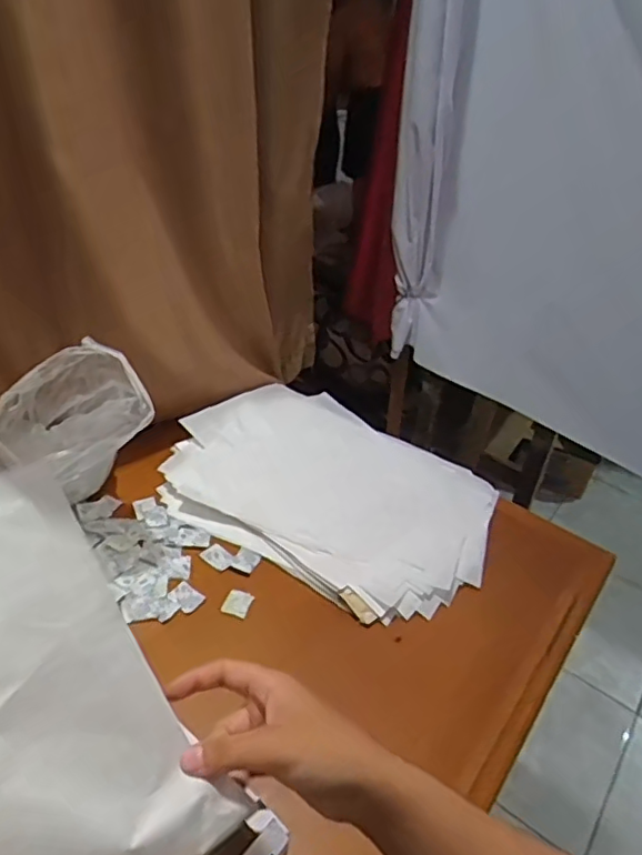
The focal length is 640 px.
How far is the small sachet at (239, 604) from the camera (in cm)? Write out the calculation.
Edge pixels: (243, 591), (231, 616)
True span ~ 3.4 cm
Apparent span = sqrt((243 - 231)**2 + (616 - 591)**2) = 28 px
Distance = focal length * true span / apparent span = 640 * 3.4 / 28 = 77.7 cm
